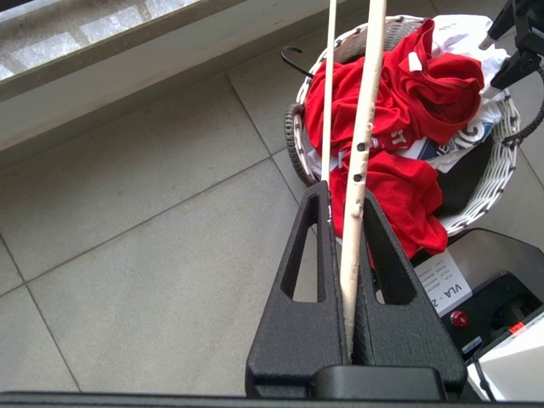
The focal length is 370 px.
Camera-wise, point x=289, y=89 or point x=389, y=116, which is closer?
Answer:
Point x=389, y=116
I want to know how far point x=140, y=371 is from point x=389, y=116.
Answer:
28.7 inches
Quick one: depth of point x=318, y=30?
Answer:
37.1 inches
distance camera point x=191, y=296
Answer:
33.4 inches
If I'm looking through this camera, how far away is point x=203, y=259?
Answer:
33.9 inches
Looking at this photo, what's the depth of point x=140, y=371?
Answer:
32.4 inches
Give me the direct distance from point x=289, y=89 to point x=425, y=183.
Answer:
20.0 inches
What distance separates point x=425, y=183 from the camera?
Answer:
20.5 inches
